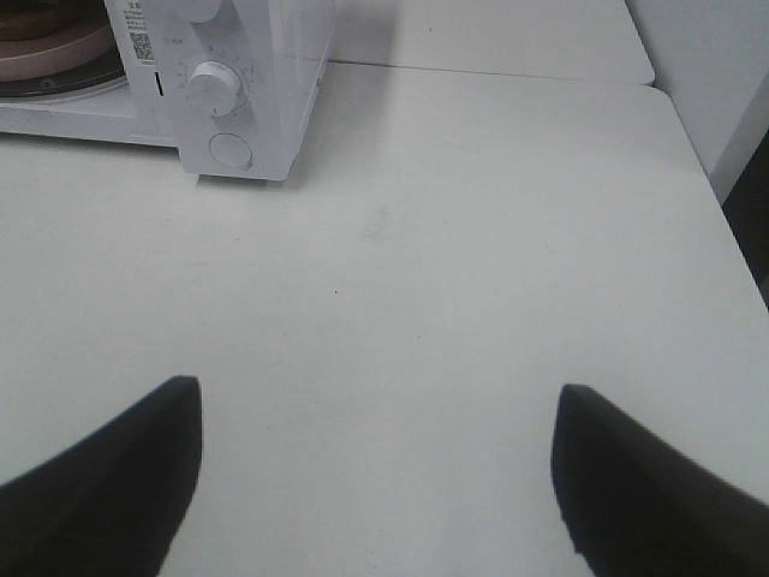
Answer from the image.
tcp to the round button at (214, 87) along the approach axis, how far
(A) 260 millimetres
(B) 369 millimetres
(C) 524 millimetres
B
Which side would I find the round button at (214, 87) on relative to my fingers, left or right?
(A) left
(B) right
A
